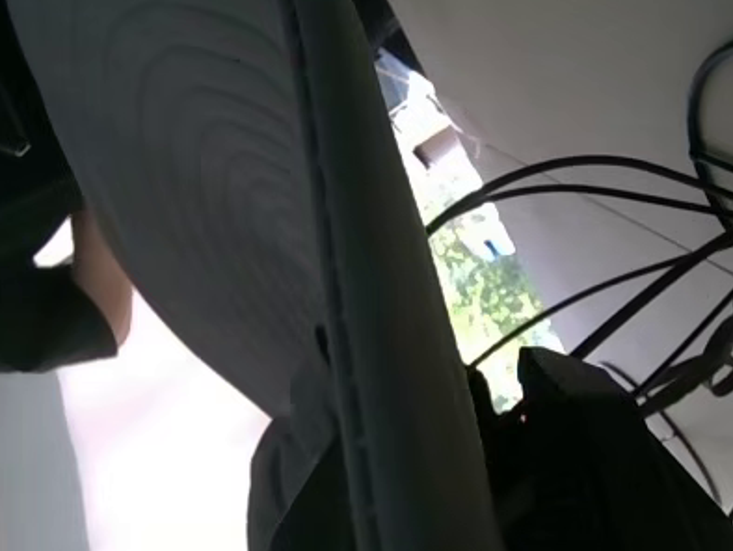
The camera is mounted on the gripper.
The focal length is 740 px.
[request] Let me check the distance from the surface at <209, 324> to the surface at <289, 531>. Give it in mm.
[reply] about 140 mm
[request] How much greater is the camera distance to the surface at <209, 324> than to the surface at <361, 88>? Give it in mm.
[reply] about 133 mm
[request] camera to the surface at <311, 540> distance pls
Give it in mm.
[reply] about 68 mm
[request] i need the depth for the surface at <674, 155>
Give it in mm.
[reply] about 300 mm
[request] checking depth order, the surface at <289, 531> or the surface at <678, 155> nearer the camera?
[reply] the surface at <289, 531>
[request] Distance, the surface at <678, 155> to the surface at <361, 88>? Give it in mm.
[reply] about 262 mm
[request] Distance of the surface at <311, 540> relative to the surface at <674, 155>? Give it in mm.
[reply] about 277 mm
